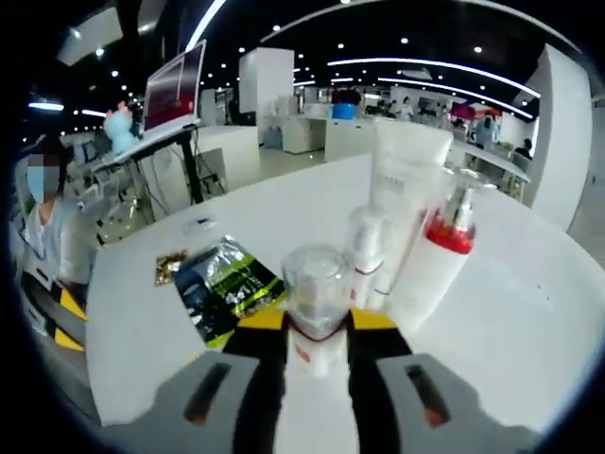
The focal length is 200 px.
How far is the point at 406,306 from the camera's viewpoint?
0.144 m

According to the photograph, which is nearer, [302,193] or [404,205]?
[404,205]

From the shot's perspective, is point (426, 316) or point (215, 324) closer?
point (426, 316)

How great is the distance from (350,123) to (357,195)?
242.7 centimetres

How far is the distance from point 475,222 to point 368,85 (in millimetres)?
5882

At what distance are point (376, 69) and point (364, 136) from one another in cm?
380.1

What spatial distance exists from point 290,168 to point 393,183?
2.883 m

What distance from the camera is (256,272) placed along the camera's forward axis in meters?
0.237

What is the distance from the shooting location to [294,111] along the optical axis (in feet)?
11.376

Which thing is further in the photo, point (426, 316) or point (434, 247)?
point (426, 316)

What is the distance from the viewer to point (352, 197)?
43.2 centimetres

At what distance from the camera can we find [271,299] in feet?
0.674

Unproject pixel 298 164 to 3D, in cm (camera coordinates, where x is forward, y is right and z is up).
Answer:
(308.4, -28.4, 92.2)

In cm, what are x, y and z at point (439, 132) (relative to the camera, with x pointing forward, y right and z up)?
(10.0, 7.9, 5.7)

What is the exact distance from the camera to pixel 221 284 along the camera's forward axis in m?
0.218

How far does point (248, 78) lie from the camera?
11.359 ft

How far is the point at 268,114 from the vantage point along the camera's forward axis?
389.0cm

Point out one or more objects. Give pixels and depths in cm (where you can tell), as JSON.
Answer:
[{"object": "clear-capped bottle", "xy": [314, 284]}, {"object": "tube", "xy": [405, 170], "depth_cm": 12.3}, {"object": "red-collared pump bottle", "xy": [444, 248], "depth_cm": 10.5}, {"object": "sachet", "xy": [222, 279], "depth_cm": 22.5}, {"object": "small bottle", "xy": [364, 248], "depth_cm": 13.9}]
